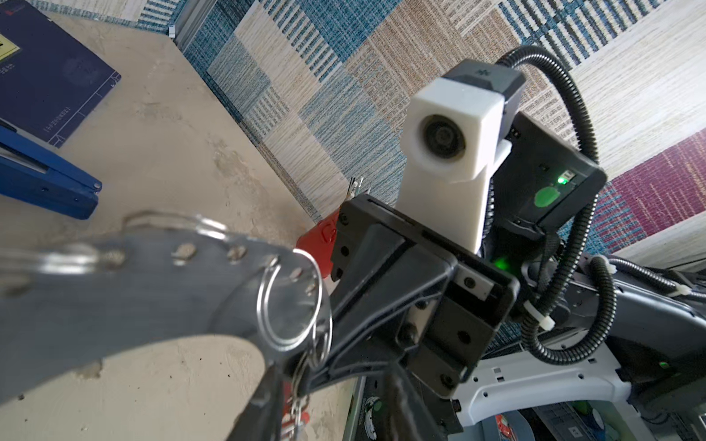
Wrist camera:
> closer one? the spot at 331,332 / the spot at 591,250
spot at 331,332
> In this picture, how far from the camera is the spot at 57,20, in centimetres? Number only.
40.0
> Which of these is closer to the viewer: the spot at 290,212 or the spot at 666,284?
spot at 666,284
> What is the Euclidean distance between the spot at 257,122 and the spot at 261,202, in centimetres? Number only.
23.7
